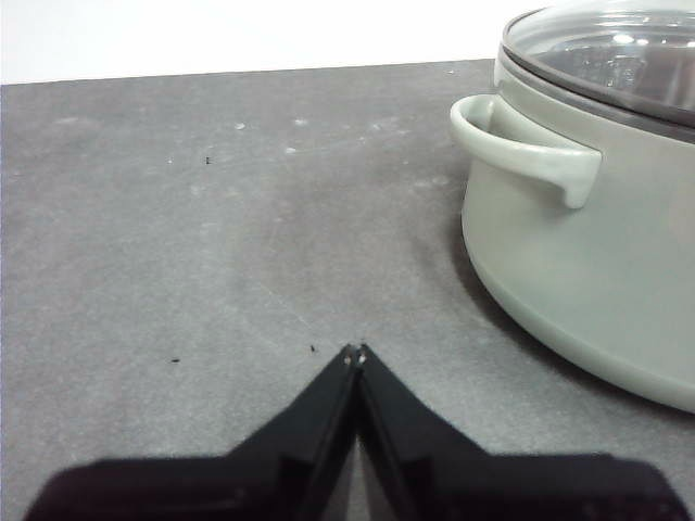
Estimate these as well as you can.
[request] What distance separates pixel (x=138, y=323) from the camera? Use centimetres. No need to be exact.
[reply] roughly 28cm
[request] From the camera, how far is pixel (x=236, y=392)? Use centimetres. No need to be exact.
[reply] roughly 24cm
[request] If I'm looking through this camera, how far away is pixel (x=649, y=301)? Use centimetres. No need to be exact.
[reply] roughly 19cm
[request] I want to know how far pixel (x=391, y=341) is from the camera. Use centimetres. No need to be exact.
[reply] roughly 27cm
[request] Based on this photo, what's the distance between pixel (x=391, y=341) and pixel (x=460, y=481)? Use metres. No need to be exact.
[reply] roughly 0.22m
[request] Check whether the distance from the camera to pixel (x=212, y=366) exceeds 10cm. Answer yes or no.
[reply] yes
